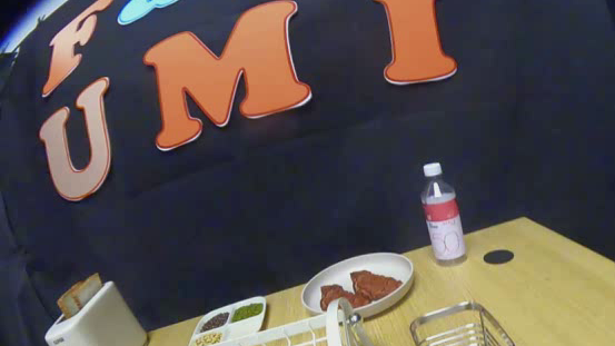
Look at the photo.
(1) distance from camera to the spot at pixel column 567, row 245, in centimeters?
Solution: About 47 cm from the camera.
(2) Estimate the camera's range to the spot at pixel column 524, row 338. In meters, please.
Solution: Looks like 0.30 m.
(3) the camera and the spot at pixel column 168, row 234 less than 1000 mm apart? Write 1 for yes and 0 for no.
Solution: 1
